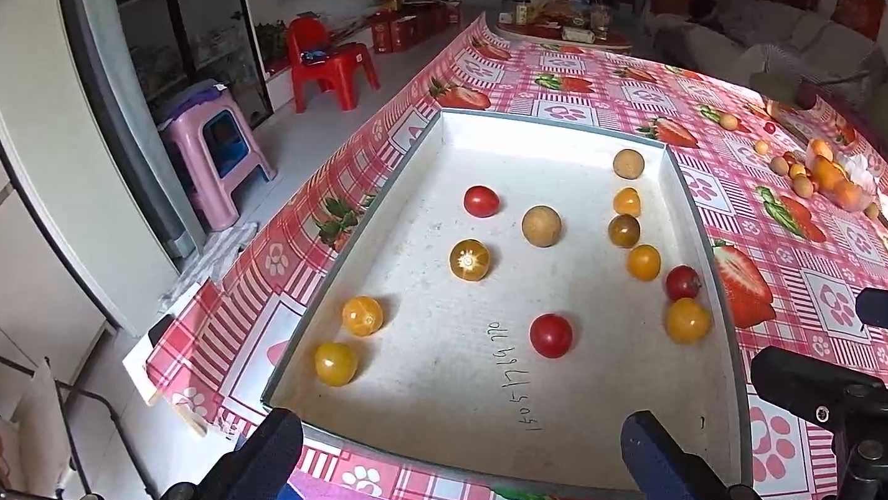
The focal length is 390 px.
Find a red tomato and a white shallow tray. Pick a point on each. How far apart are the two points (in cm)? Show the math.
Red tomato: pixel (550, 335), depth ≈ 17.9 cm
White shallow tray: pixel (429, 393), depth ≈ 17.9 cm
Gap in the image plane ≈ 6.4 cm
Depth gap = 17.9 − 17.9 = 0.0 cm
Total distance = √(gap in the image plane² + depth gap²) = √(6.4² + 0.0²) = 6.4 cm
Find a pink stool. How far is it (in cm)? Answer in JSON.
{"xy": [215, 143], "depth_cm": 113.8}
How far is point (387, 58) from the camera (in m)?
2.44
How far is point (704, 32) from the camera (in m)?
1.67
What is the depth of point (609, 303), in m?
0.21
